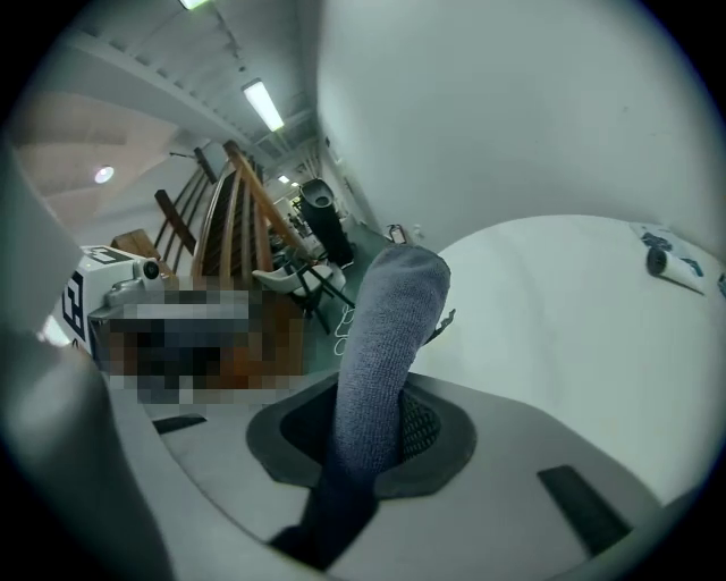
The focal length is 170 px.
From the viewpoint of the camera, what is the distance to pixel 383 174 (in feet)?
4.186

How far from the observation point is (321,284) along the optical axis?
1.429 meters

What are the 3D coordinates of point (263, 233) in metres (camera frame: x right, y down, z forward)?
(-1.261, -0.688, 1.891)

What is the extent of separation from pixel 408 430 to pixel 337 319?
66.08 inches

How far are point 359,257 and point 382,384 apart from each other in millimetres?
2537

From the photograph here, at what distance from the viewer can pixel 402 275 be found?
0.099m

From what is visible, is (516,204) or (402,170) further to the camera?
(402,170)

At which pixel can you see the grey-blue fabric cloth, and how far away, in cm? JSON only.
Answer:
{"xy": [386, 330], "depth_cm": 8.0}

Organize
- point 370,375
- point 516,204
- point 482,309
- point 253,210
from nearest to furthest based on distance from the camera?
point 370,375 → point 482,309 → point 516,204 → point 253,210

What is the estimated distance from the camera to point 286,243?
2449 mm

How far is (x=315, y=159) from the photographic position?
320.1cm

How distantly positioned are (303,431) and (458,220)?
98.2cm

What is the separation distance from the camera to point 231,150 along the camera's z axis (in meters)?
1.494

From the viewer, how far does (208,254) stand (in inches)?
38.26

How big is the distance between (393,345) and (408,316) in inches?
0.70

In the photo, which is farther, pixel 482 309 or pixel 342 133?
pixel 342 133

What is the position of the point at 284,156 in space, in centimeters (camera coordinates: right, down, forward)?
(-172.8, -282.7, 290.7)

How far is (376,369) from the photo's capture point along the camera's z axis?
0.236 feet
